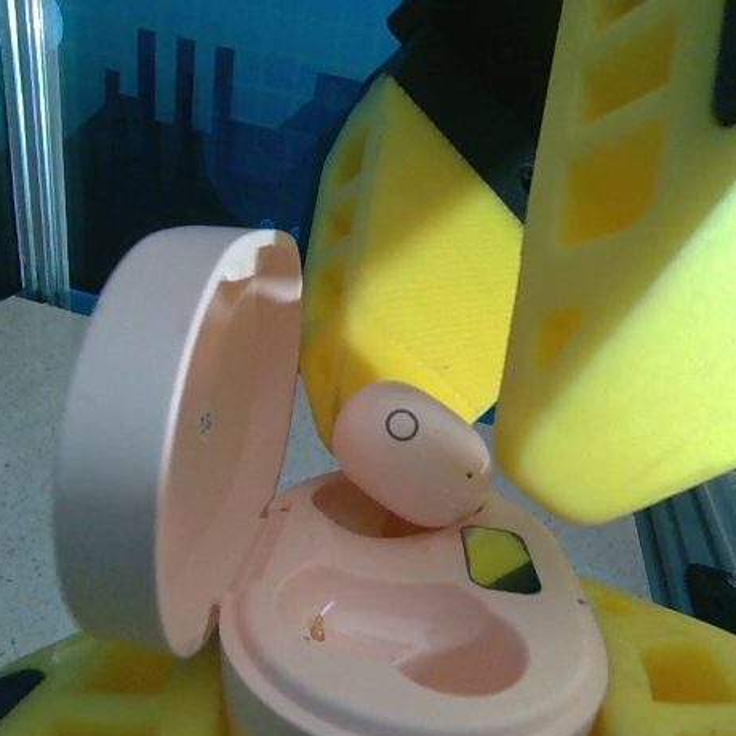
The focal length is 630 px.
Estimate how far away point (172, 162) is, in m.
0.680
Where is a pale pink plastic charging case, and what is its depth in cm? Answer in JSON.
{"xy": [431, 668], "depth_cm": 6.3}
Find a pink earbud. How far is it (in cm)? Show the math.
Pixel: (407, 448)
Endpoints: (344, 405), (482, 504)
Span in pixels = √((482 − 344)² + (504 − 405)²) = 170 px
True span ≈ 2.3 cm
Distance from the camera = focal length × true span / span in pixels = 630 × 2.3 / 170 = 8.5 cm
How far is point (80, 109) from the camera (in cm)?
67.5
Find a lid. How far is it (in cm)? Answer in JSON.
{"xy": [140, 479], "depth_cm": 4.7}
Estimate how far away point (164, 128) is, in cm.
66.6
